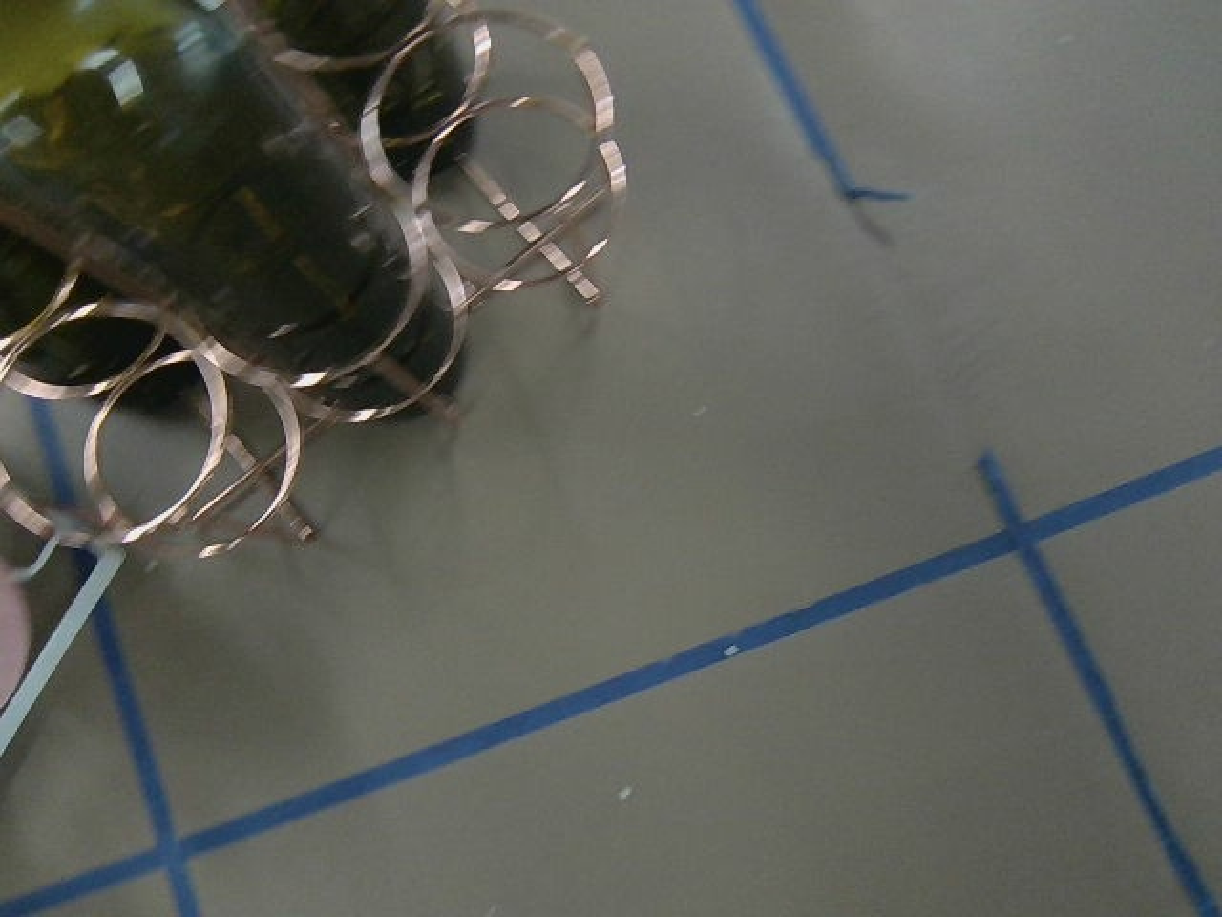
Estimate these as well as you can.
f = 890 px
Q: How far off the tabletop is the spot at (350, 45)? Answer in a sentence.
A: Its height is 7.4 centimeters.
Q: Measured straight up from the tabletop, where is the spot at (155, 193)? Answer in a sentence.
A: Its height is 19.3 centimeters.
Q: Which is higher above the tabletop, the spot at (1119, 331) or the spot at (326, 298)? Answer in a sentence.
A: It's the spot at (326, 298).
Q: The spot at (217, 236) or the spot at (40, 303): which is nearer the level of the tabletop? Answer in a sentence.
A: The spot at (40, 303) is lower.
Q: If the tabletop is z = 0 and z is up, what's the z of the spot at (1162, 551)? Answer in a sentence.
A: It's 0.0 centimeters up.
